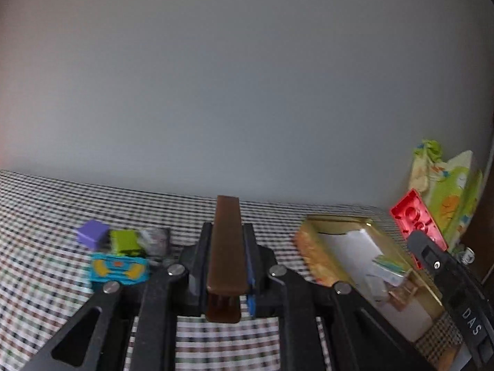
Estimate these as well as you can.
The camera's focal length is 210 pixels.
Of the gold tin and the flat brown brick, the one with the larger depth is the gold tin.
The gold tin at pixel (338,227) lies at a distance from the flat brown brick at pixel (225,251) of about 16 in.
